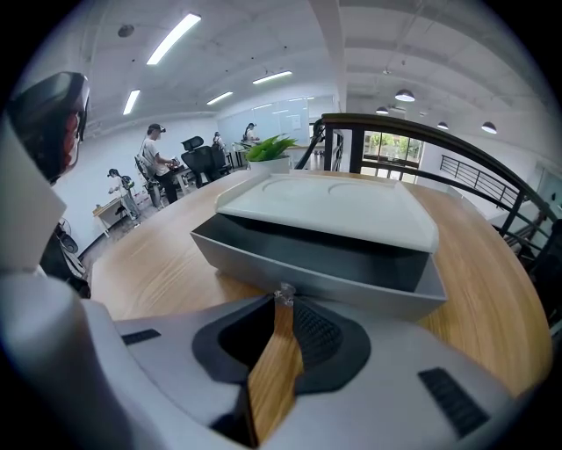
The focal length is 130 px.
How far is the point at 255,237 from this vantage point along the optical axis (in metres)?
0.130

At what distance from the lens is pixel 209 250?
0.462ft

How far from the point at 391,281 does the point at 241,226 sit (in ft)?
0.503

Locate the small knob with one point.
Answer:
(284,295)

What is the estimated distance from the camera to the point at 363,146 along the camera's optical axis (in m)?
0.536

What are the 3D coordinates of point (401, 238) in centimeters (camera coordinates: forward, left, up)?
(9.1, -10.2, -0.8)

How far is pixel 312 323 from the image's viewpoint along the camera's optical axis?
7.5 centimetres

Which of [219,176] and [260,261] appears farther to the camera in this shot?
[219,176]

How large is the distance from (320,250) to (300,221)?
0.105 feet

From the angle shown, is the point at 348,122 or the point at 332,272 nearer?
the point at 332,272

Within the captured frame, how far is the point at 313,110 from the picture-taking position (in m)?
3.569

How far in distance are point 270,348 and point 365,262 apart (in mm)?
112

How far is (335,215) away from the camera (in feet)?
0.412

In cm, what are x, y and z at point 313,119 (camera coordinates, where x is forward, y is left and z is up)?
(373.7, -104.5, 373.8)

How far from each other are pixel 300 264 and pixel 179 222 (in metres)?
0.353

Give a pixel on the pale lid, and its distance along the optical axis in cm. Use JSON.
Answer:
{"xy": [334, 208], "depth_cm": 13.6}

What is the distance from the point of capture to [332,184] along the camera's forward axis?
0.191m

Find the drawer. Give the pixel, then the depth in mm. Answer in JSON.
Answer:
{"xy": [360, 287], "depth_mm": 87}

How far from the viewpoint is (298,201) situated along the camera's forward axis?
15.5 cm

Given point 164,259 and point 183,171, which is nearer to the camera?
point 164,259
